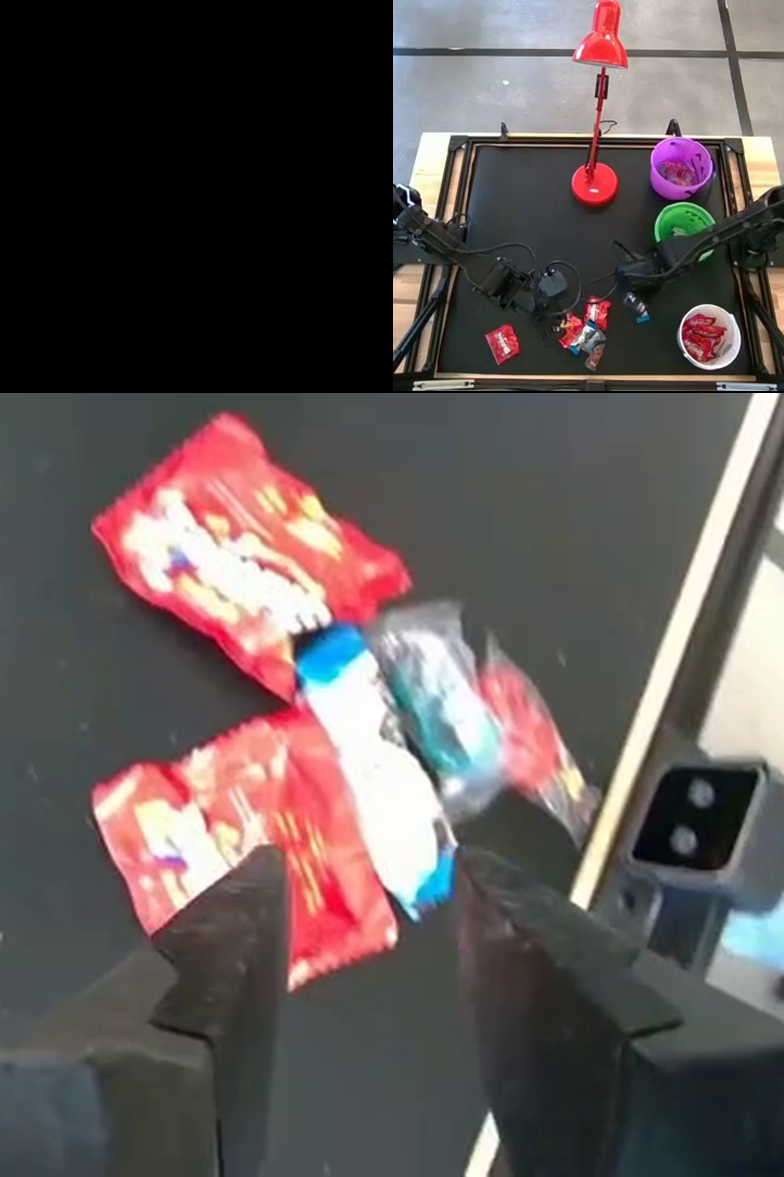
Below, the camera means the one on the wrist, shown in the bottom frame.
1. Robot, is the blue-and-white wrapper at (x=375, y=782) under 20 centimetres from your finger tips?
Yep.
